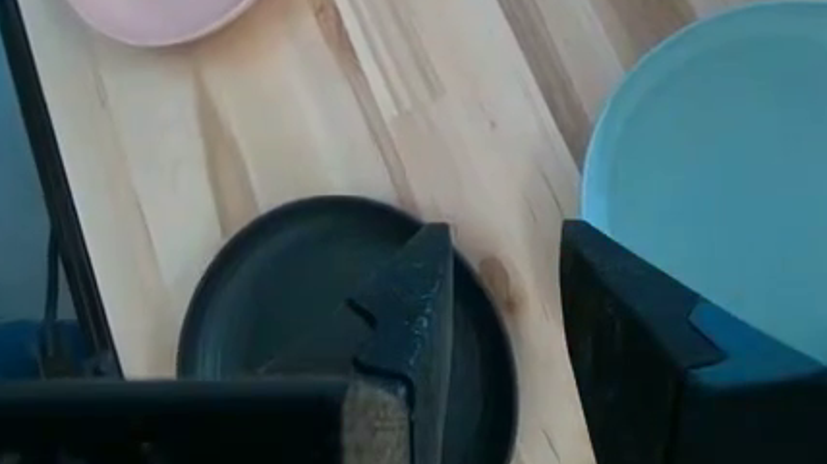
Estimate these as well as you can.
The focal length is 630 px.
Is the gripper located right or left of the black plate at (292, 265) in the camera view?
right
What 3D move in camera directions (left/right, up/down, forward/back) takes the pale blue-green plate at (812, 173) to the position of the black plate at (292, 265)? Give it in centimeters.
left: 26.2 cm / down: 5.6 cm / forward: 6.1 cm
